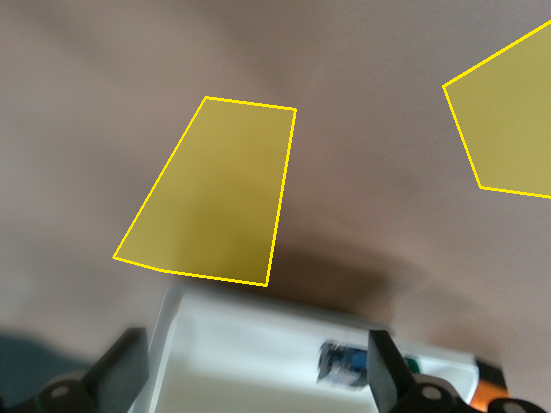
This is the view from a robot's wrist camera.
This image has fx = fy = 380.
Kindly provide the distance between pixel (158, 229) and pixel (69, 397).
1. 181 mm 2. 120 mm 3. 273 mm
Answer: 3
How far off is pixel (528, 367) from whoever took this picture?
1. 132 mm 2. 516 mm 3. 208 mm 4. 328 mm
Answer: 2
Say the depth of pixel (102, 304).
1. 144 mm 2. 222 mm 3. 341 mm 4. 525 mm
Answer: 4
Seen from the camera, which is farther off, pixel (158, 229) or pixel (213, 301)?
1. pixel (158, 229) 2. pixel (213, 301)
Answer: 2
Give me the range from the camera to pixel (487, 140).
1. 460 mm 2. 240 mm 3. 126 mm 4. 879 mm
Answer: 2
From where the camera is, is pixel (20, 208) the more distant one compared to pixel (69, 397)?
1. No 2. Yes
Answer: 2
